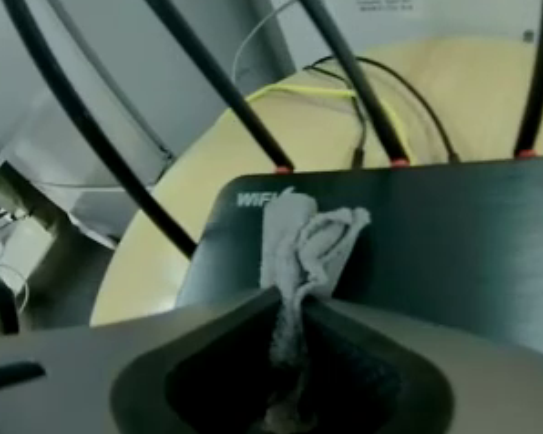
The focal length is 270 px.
Is the spot at 245,272 in excess of 10cm from the lens?
Answer:
Yes.
Need depth of the spot at 336,174 from the camera.
Answer:
About 16.6cm.
By what amount is the spot at 68,281 deeper than the spot at 121,152?
Answer:
About 33.0cm.
How much more distant than the spot at 491,261 is the spot at 57,179?
Answer:
About 36.7cm.
Distance between the spot at 177,130 and the spot at 245,272 please
Answer:
About 32.0cm.
